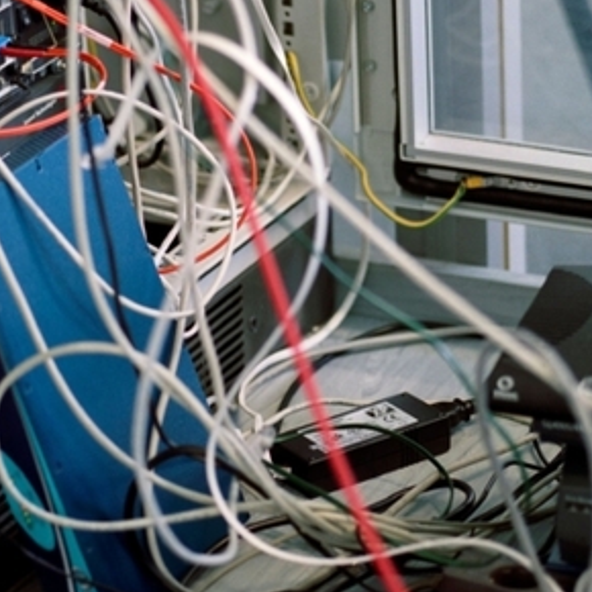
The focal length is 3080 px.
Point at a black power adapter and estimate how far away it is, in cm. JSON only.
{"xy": [372, 439], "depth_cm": 182.4}
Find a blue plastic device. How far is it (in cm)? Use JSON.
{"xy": [90, 380], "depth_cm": 171.9}
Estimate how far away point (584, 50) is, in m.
2.051
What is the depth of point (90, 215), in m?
1.745
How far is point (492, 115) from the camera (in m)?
2.054
